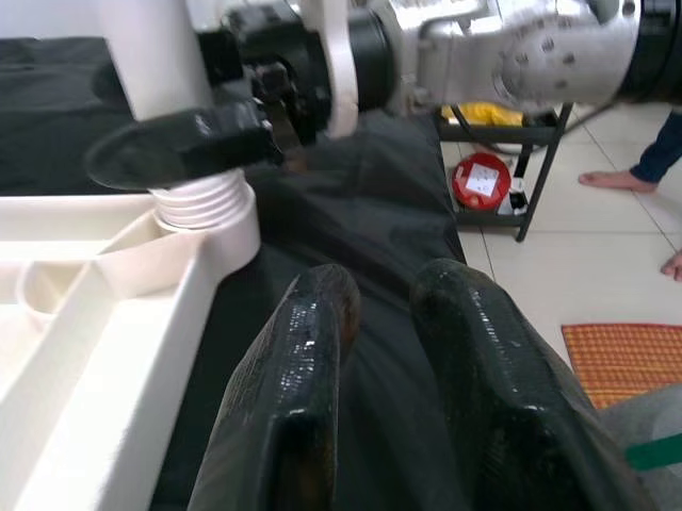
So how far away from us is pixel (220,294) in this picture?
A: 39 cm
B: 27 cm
B

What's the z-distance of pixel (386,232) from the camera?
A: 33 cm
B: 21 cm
A

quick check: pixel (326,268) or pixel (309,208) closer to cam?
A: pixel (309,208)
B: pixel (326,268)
B

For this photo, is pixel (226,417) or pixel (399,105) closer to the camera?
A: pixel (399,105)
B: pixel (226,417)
B

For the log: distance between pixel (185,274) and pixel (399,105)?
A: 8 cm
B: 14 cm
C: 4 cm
B

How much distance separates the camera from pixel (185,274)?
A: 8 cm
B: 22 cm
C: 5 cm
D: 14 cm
B

